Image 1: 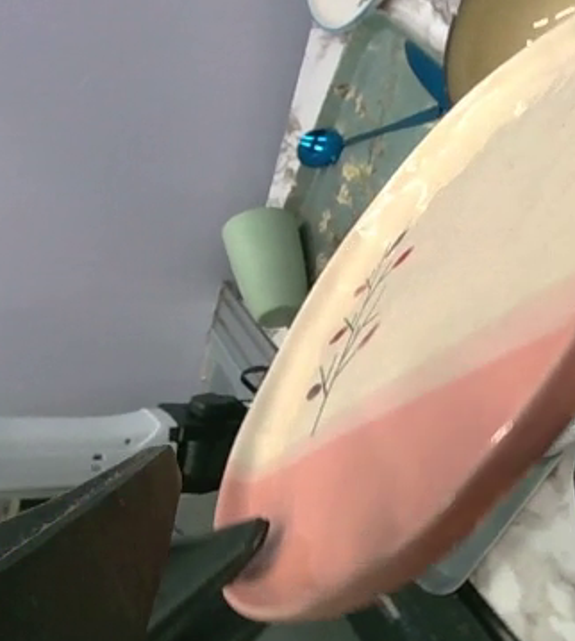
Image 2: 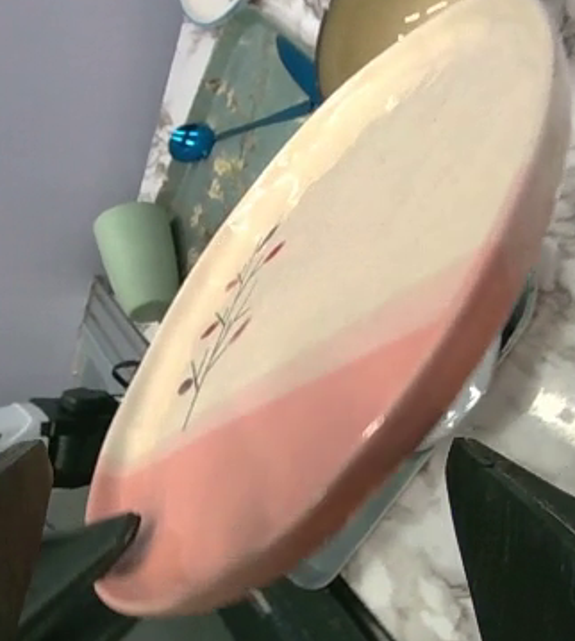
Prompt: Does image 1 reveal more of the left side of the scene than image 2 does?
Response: yes

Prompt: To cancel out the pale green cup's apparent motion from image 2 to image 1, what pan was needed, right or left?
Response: right

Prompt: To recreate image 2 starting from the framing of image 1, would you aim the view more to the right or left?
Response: right

